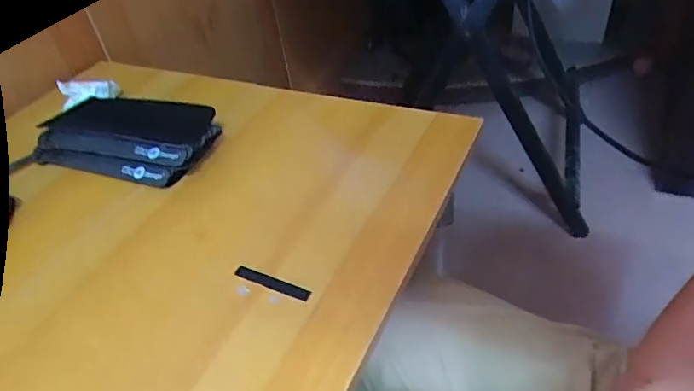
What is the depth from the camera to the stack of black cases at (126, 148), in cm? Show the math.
Opposite edges: (38, 126), (209, 147)
Physical size across the line of sight ~ 18.7 cm
Apparent size = sqrt((209 - 38)**2 + (147 - 126)**2) = 172 px
Focal length ~ 510 px
Distance = focal length * physical size / apparent size = 510 * 18.7 / 172 = 55.4 cm
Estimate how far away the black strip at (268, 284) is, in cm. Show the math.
Opposite edges: (236, 270), (309, 297)
Physical size across the line of sight ~ 6.2 cm
Apparent size = sqrt((309 - 236)**2 + (297 - 270)**2) = 78 px
Distance = focal length * physical size / apparent size = 510 * 6.2 / 78 = 40.5 cm
